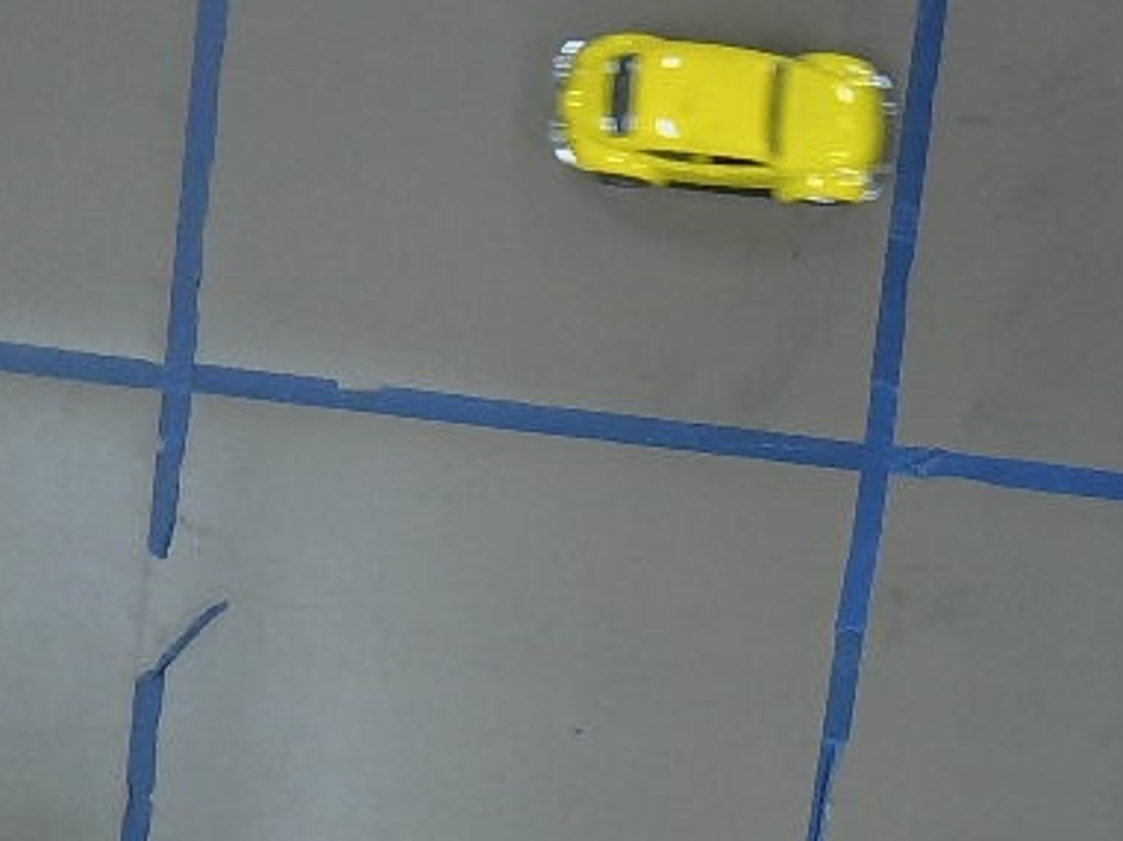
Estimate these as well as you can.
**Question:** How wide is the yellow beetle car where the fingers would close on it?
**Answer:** 46 mm

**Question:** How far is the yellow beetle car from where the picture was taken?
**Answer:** 444 mm

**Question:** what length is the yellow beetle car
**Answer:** 115 mm

